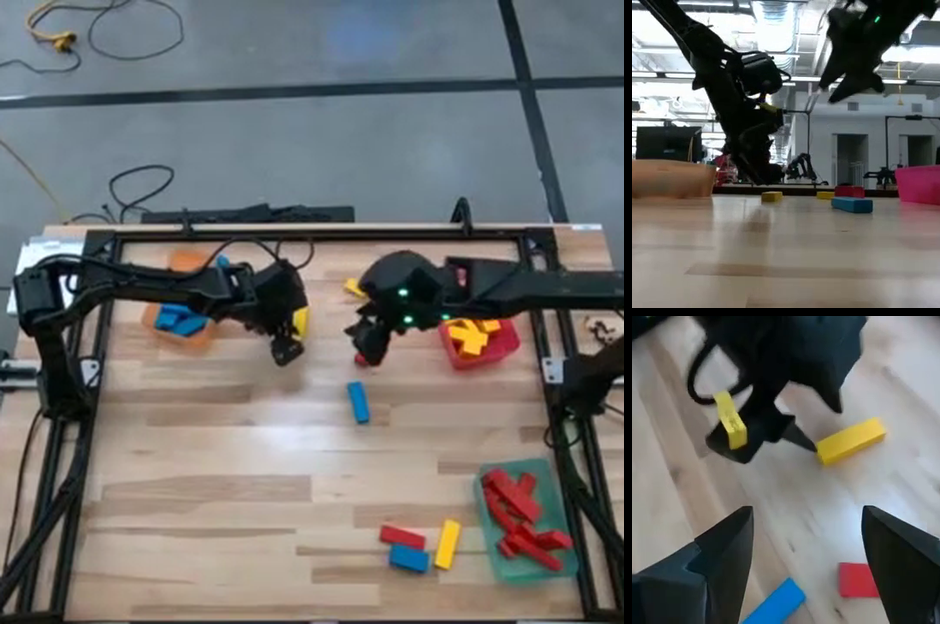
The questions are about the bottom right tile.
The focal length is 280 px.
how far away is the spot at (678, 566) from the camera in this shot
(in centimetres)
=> 6.1 centimetres
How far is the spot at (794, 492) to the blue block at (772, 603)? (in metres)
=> 0.117 metres
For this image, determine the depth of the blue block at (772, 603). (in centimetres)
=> 26.5 centimetres
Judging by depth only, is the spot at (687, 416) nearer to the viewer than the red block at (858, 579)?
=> no
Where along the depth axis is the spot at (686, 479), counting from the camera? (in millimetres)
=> 354 millimetres
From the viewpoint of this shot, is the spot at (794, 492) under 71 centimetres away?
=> yes
